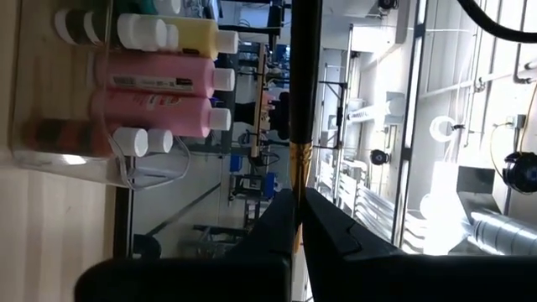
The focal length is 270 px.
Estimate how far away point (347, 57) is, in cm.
288.0
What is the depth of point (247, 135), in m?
3.451
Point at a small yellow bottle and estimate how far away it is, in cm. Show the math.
Location: (205, 41)
Edges: (195, 54), (198, 19)
Size in the image = sqrt((198 - 195)^2 + (54 - 19)^2) = 35 px
Real size ≈ 4.1 cm
Distance = focal length * real size / size in the image = 270 * 4.1 / 35 = 31.6 cm
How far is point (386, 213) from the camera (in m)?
2.183
